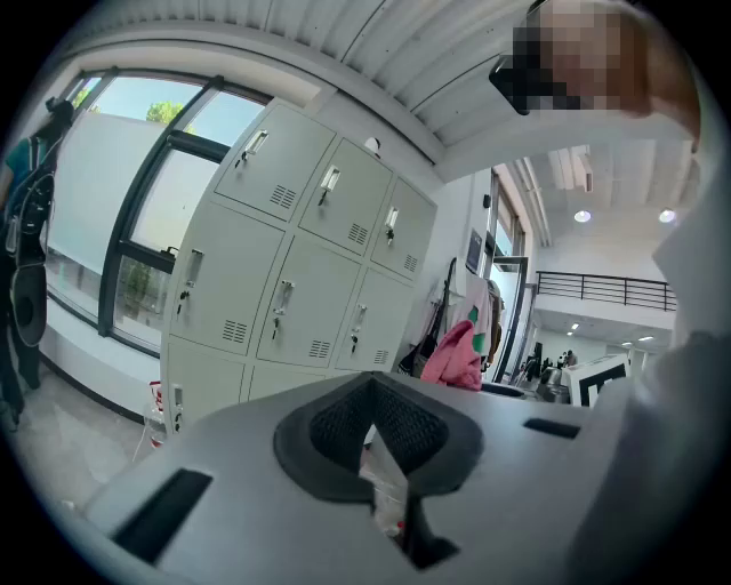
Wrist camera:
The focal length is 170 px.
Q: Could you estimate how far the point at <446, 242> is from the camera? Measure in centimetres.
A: Approximately 154.7 cm
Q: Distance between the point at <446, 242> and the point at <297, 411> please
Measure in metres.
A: Approximately 1.755 m
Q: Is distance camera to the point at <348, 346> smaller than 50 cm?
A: No
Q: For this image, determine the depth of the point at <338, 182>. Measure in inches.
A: Approximately 22.1 in
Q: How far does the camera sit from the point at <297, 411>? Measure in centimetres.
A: Approximately 6.3 cm
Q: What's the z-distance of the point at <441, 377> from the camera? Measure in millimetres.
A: Approximately 157 mm
